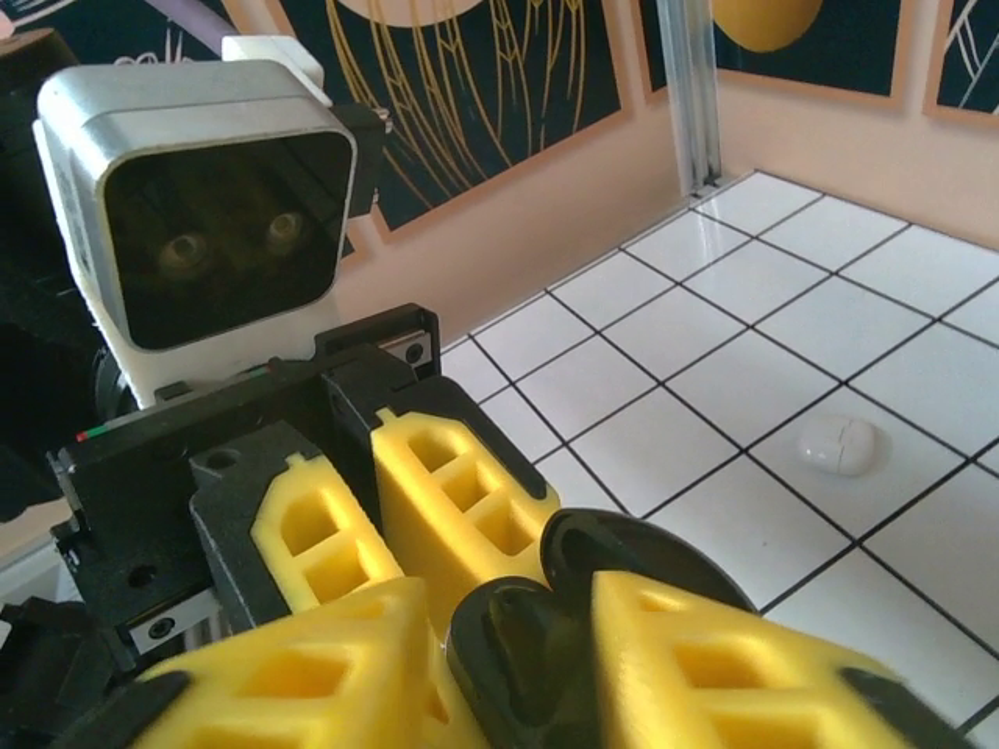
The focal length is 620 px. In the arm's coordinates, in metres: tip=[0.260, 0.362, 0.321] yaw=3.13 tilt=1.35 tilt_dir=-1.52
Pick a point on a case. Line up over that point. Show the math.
Case: pixel (539, 657)
Going straight down, the gripper lands at: (520, 623)
Offset right in the picture ~ 0.002 m
Offset up in the picture ~ -0.005 m
Picture right, in the arm's axes = (cos(yaw), sin(yaw)) = (cos(3.13), sin(3.13)) = (-1.000, 0.012)
Picture up, in the arm's axes = (-sin(yaw), cos(yaw)) = (-0.012, -1.000)
Move = offset right * picture right + offset up * picture up = 0.002 * (-1.000, 0.012) + (-0.005) * (-0.012, -1.000) = (-0.002, 0.005) m
Target = tip + move = (0.260, 0.362) + (-0.002, 0.005) = (0.258, 0.367) m
Distance to move = sqrt((-0.002)**2 + 0.005**2) = 0.005 m
Lined up already (within 0.02 m)? 0.005 < 0.02, so yes
